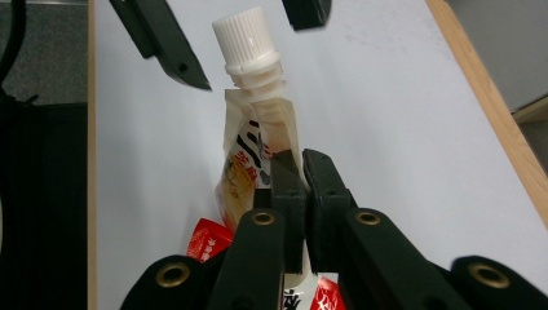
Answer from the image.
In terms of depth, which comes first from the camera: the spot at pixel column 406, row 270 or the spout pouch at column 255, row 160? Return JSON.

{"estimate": "spot at pixel column 406, row 270"}

